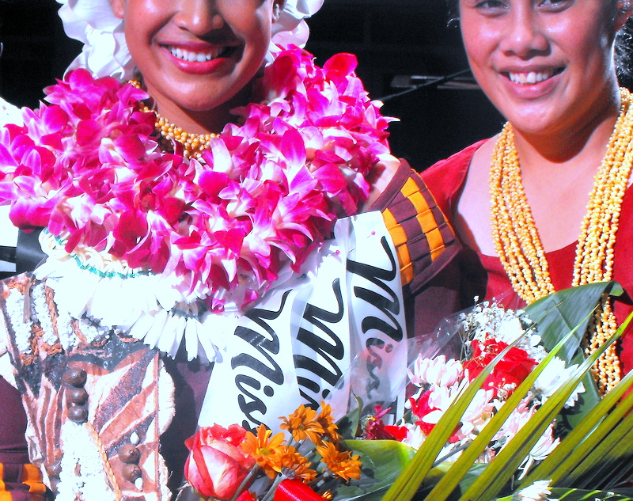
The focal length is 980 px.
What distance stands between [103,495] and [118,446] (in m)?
0.06

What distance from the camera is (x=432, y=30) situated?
1.40 meters

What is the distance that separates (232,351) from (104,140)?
280mm

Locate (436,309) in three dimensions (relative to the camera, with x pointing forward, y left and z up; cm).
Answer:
(118, -14, -7)

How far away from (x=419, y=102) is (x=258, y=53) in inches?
13.6

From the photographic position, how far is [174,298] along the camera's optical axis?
109 centimetres

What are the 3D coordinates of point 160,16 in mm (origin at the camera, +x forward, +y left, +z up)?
(1076, 173, 258)

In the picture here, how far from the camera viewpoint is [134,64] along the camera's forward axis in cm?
117

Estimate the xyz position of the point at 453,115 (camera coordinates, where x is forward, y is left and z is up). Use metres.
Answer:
(1.40, -0.19, 0.19)

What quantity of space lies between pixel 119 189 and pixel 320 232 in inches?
9.2

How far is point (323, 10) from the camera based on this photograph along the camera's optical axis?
1390 mm

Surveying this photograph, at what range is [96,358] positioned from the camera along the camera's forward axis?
3.58ft

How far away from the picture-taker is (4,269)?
112cm

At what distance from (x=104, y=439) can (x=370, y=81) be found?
65 centimetres

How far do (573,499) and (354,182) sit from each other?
1.39 ft

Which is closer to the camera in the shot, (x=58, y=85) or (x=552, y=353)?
(x=552, y=353)

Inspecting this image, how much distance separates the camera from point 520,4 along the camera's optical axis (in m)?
1.09

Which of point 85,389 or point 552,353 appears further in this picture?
point 85,389

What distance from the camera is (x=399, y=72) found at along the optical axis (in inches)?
55.9

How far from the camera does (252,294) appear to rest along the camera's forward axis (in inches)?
43.6

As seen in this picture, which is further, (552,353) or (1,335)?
(1,335)
